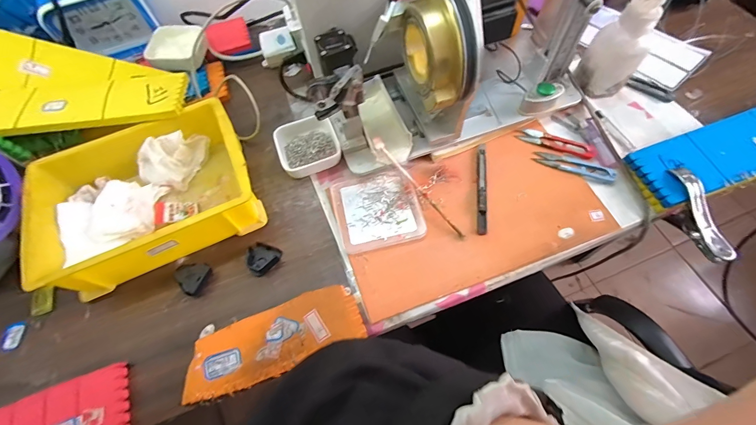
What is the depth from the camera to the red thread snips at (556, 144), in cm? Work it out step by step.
Edges: (522, 133), (596, 154)
Actual size parallel to the image plane: about 10.6 cm
Size in pixels = sqrt((596 - 522)^2 + (154 - 133)^2) = 77 px
Focal length: about 340 px
Depth = focal length * actual size / size in pixels = 340 * 10.6 / 77 = 46.8 cm
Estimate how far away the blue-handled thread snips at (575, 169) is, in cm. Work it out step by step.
Edges: (535, 157), (616, 178)
Actual size parallel to the image plane: about 11.1 cm
Size in pixels = sqrt((616 - 535)^2 + (178 - 157)^2) = 84 px
Depth = focal length * actual size / size in pixels = 340 * 11.1 / 84 = 44.9 cm
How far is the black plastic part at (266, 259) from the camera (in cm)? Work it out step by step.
Edges: (246, 256), (282, 256)
Actual size parallel to the image plane: about 4.4 cm
Size in pixels = 282 - 246 = 36 px
Depth = focal length * actual size / size in pixels = 340 * 4.4 / 36 = 41.6 cm
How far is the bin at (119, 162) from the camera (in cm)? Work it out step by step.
Edges: (20, 246), (246, 161)
Actual size parallel to the image plane: about 30.7 cm
Size in pixels = sqrt((246 - 20)^2 + (246 - 161)^2) = 241 px
Depth = focal length * actual size / size in pixels = 340 * 30.7 / 241 = 43.3 cm
